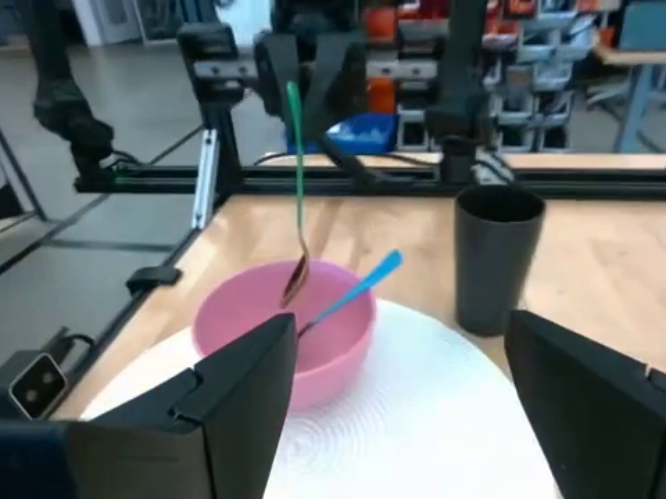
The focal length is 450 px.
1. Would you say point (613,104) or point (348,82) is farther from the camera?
point (613,104)
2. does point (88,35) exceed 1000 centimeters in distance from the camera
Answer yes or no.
no
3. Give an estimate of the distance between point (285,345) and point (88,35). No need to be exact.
654 centimeters
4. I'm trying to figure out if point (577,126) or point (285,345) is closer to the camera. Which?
point (285,345)
